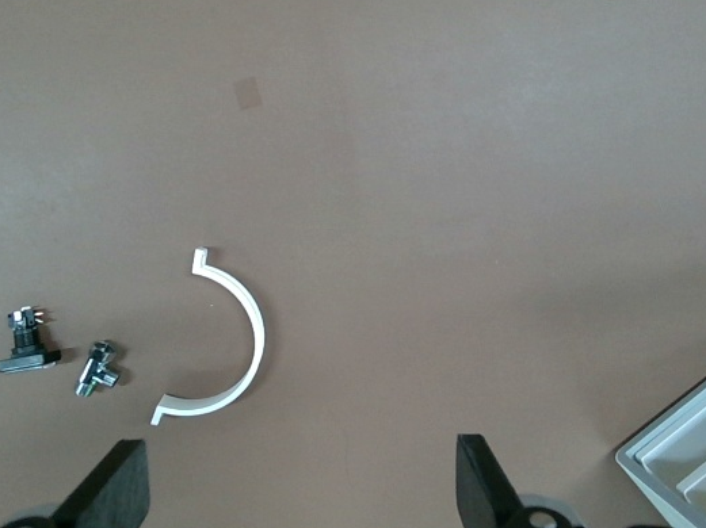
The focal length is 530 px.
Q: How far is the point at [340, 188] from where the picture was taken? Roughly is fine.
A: It's 54 centimeters away.
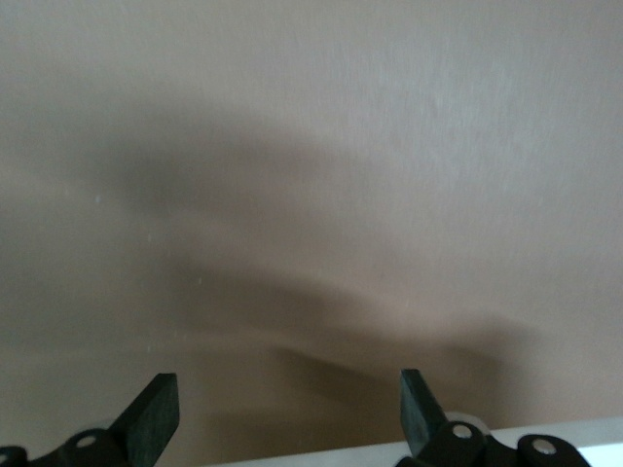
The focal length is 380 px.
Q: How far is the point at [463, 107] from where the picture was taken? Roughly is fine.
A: It's 17 centimeters away.
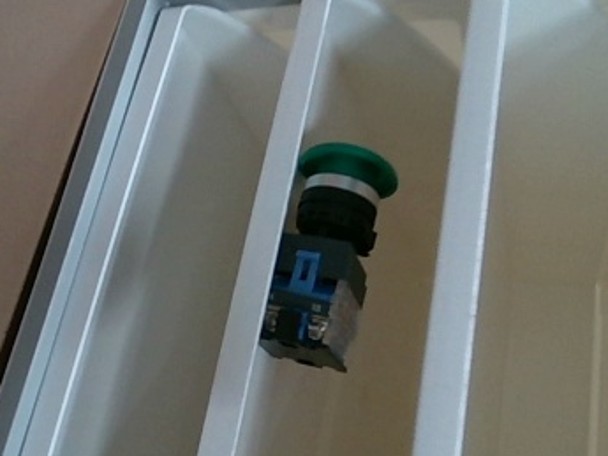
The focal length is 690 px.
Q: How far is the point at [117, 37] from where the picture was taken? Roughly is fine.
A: It's 28 centimeters away.
